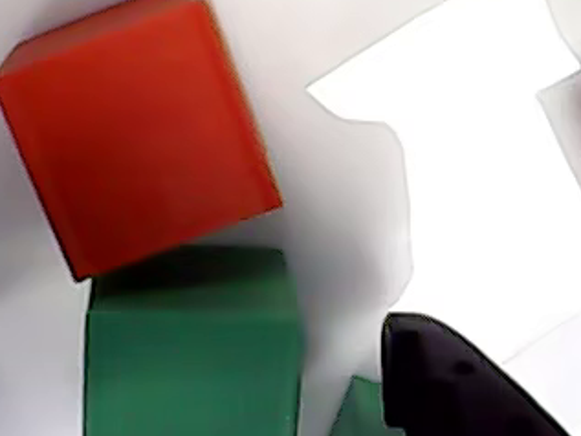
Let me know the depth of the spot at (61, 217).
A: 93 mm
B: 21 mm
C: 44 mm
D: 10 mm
A
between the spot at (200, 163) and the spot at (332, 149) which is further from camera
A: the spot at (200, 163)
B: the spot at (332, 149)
B
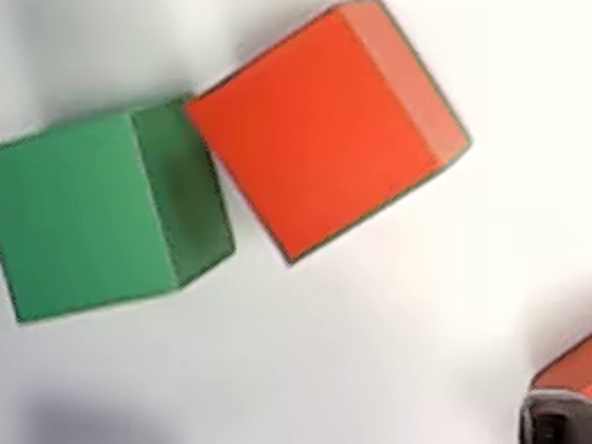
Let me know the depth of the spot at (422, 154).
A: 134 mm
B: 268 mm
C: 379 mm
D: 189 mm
A
